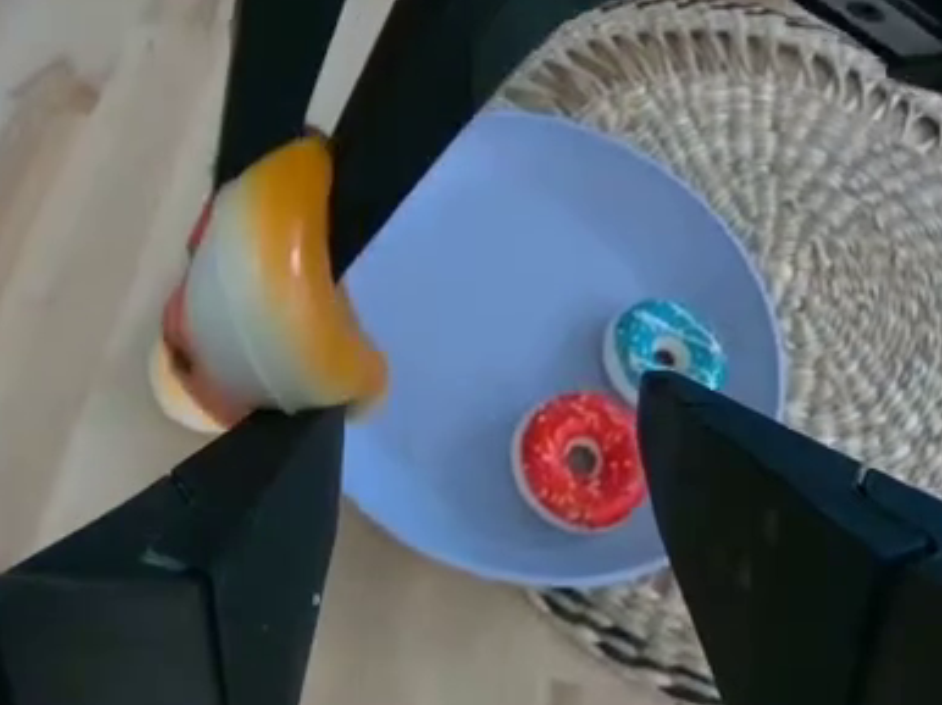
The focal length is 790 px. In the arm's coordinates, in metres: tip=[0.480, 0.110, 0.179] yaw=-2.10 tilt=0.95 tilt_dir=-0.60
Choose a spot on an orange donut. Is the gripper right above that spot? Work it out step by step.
Orange donut: at (267, 284)
Spot straight below the gripper: (409, 639)
Gap right in the picture ≈ -0.032 m
Gap up in the picture ≈ 0.002 m
Picture right, in the arm's axes = (cos(yaw), sin(yaw)) = (cos(-2.10), sin(-2.10)) = (-0.505, -0.863)
Picture up, in the arm's axes = (-sin(yaw), cos(yaw)) = (0.863, -0.505)
Move = gap right × picture right + gap up × picture up = -0.032 × (-0.505, -0.863) + 0.002 × (0.863, -0.505) = (0.018, 0.027) m
Target = tip + move = (0.480, 0.110) + (0.018, 0.027) = (0.498, 0.137) m
Distance to move = √(0.018² + 0.027²) = 0.032 m
Lined up (within 0.02 m)? 0.032 ≥ 0.02, so no
